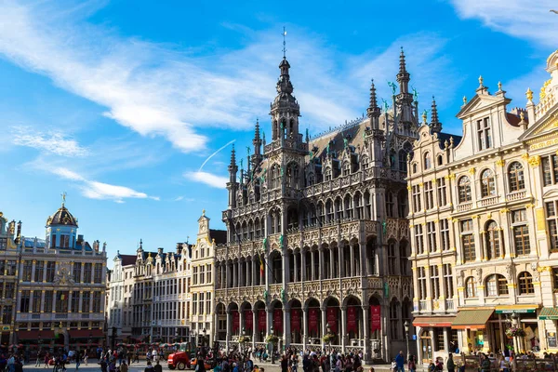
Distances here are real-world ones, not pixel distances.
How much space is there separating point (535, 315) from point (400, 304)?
14.5 metres

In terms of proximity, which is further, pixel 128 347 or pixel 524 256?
pixel 128 347

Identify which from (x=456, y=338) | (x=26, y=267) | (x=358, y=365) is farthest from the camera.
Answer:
(x=26, y=267)

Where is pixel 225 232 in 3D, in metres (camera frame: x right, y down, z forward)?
(-7.10, 6.11, 79.94)

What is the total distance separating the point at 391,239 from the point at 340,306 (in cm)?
714

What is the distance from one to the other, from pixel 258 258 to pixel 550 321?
1308 inches

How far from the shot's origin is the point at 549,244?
3666cm

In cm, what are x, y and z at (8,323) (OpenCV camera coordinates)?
(-3350, 1701, 7469)

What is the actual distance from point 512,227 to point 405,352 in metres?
15.8

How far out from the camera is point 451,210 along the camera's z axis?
4381cm

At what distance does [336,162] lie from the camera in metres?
57.9

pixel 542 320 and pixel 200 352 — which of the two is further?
pixel 200 352

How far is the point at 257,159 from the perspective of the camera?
72688mm

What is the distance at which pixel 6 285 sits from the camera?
247 ft

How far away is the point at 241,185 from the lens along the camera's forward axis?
230 ft

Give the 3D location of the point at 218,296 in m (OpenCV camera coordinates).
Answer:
(-6.98, 12.63, 69.00)

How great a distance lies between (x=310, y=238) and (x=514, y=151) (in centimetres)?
2217

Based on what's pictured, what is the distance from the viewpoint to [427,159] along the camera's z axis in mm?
47000

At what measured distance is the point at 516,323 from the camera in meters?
36.9

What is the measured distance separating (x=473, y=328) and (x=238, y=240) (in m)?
33.9

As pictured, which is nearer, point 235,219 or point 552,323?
point 552,323

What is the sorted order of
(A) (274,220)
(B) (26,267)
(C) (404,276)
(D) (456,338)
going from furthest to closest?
(B) (26,267), (A) (274,220), (C) (404,276), (D) (456,338)

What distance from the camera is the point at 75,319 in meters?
79.6
